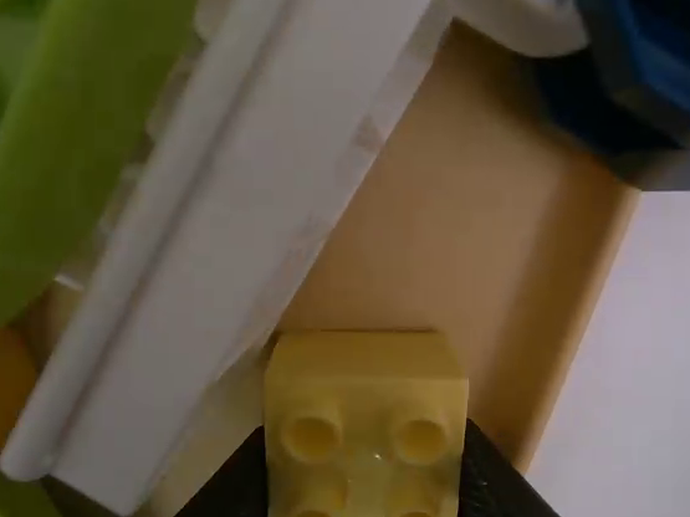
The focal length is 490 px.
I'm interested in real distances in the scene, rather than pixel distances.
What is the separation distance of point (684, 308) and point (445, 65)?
0.071m

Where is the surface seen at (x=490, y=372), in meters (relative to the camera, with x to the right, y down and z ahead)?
(0.030, 0.023, 0.097)

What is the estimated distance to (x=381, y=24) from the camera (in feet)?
0.140

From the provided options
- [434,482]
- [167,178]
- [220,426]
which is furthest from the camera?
[220,426]

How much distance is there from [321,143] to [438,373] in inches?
1.78

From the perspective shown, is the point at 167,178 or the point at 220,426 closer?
the point at 167,178

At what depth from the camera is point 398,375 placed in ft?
0.244

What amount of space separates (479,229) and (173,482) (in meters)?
0.082

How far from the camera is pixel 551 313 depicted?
0.095 m

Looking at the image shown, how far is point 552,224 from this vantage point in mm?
91

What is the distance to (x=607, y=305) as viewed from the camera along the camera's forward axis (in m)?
0.098

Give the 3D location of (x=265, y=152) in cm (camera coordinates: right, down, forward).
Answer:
(-0.7, -1.0, 4.5)

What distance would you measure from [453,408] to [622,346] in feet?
0.166

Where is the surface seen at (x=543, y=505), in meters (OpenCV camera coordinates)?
(0.026, 0.032, 0.061)

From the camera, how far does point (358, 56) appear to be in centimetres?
4.3

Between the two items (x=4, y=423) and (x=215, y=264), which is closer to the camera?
(x=215, y=264)

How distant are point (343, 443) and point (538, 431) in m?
0.052

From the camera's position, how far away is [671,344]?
0.101 m

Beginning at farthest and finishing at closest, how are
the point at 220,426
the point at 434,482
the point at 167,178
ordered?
the point at 220,426 > the point at 434,482 > the point at 167,178

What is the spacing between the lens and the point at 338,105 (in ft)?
0.145

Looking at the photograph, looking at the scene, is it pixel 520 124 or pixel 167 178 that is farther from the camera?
pixel 520 124

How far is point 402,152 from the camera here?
0.288 feet

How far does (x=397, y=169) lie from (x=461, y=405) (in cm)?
4.2
